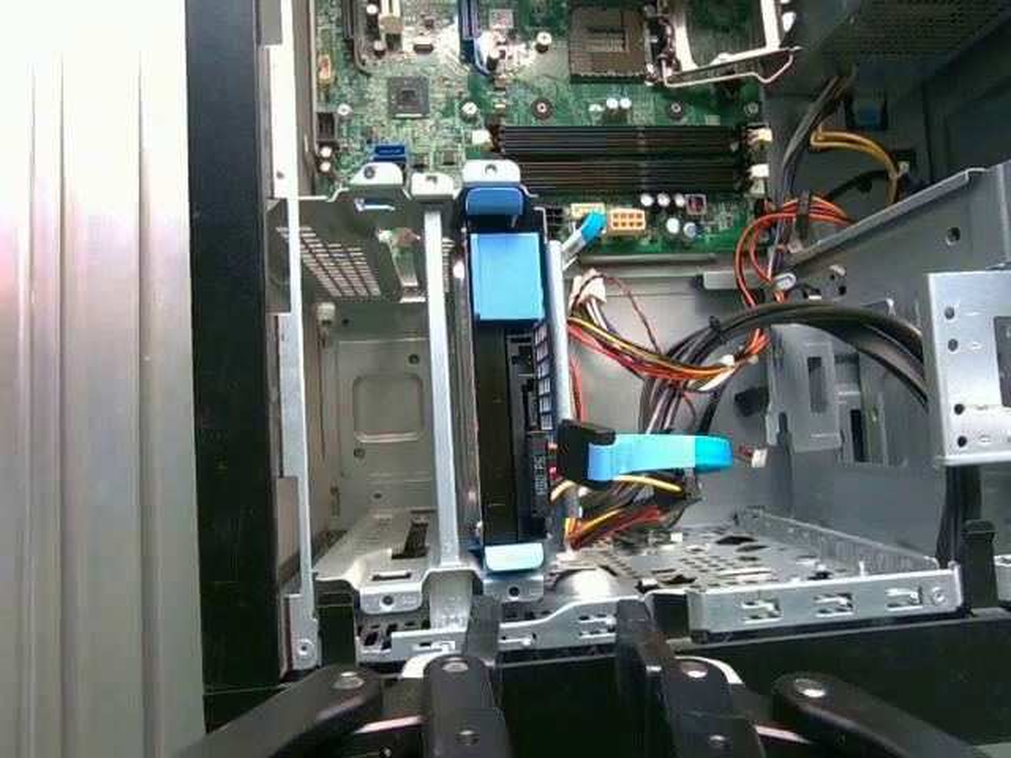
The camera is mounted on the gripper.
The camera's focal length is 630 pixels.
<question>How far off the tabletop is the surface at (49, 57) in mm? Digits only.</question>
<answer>0</answer>
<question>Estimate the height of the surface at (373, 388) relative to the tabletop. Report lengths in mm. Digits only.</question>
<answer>0</answer>
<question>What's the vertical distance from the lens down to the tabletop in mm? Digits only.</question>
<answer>340</answer>
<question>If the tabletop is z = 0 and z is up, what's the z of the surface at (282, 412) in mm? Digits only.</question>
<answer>167</answer>
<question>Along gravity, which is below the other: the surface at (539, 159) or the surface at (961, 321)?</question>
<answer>surface at (539, 159)</answer>
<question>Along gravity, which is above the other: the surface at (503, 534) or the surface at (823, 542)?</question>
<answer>surface at (503, 534)</answer>
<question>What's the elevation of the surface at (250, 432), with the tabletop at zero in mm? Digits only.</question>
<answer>174</answer>
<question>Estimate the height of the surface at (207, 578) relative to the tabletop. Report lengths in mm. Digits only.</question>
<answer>174</answer>
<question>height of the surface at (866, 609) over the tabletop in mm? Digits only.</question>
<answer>165</answer>
